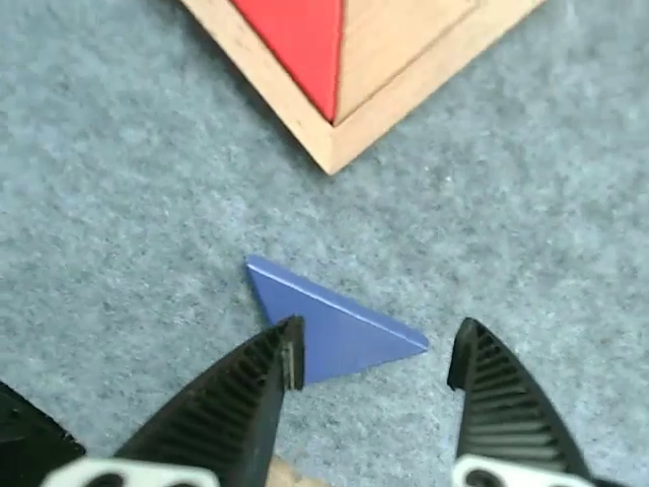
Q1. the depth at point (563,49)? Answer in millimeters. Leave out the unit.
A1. 127

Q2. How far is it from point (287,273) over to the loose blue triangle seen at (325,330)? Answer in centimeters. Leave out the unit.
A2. 2.2

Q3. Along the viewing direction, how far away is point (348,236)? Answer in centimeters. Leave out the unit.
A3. 14.5

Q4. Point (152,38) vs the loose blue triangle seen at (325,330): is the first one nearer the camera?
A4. yes

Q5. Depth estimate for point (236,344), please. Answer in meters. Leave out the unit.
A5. 0.158

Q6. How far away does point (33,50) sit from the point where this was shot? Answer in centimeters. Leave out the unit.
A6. 12.7

